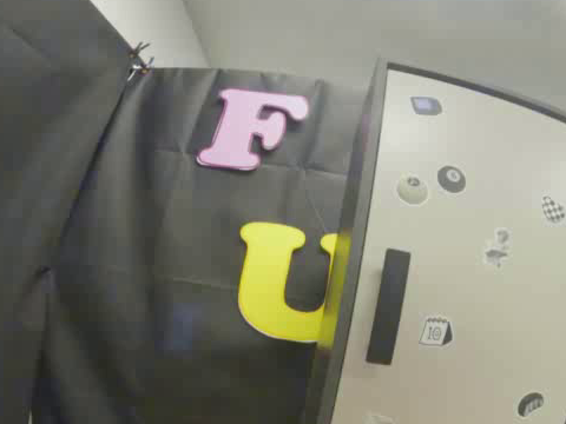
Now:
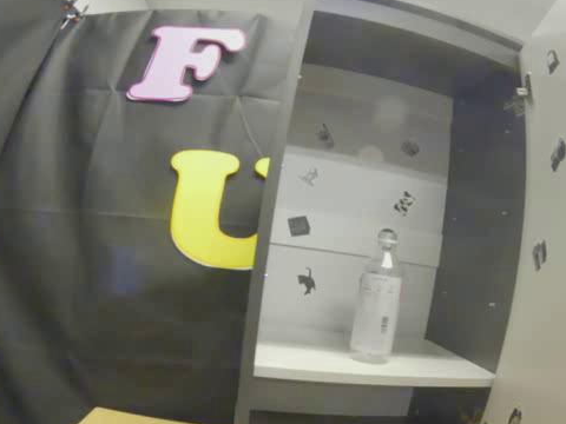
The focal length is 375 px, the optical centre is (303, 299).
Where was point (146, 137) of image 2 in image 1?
[216, 205]
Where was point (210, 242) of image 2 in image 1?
[276, 314]
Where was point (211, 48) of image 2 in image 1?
[277, 116]
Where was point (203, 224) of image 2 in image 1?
[269, 296]
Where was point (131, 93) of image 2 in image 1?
[200, 158]
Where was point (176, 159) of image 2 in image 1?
[245, 230]
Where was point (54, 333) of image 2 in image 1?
[118, 386]
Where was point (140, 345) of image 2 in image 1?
[203, 404]
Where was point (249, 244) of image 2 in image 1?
[314, 318]
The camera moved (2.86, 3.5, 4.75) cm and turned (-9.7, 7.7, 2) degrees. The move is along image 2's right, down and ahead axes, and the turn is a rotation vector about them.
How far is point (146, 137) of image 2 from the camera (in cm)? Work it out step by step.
In image 1: (216, 205)
Lens distortion: too large to triangulate
Depth by eye ≈ 80.0 cm
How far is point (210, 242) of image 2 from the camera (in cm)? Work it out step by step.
In image 1: (276, 314)
Lens distortion: too large to triangulate
Depth by eye ≈ 84.0 cm
